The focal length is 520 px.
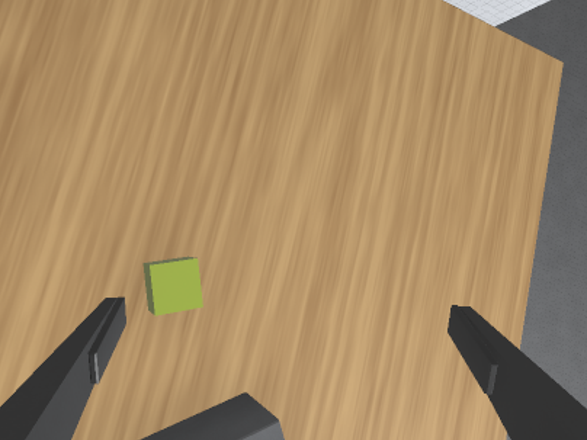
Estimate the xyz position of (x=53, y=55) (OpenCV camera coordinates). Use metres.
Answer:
(-0.130, -0.089, 0.269)

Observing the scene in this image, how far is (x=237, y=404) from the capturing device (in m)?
0.296

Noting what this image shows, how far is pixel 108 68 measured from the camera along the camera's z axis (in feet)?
0.922

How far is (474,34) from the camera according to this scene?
0.395m

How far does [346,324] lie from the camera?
34.1 centimetres

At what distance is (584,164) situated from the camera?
1751 millimetres

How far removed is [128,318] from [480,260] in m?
0.250

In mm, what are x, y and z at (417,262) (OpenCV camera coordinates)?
(85, 29, 366)

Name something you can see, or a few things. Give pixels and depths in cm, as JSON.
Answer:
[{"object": "block", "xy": [173, 285], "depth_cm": 27.3}]

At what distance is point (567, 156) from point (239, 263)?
1.690m

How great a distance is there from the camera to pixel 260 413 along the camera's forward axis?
0.278m

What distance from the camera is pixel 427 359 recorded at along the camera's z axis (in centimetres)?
36.7

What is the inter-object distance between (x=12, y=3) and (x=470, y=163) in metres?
0.314

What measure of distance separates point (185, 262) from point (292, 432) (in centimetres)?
12.9

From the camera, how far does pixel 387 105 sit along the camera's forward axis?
0.360 meters
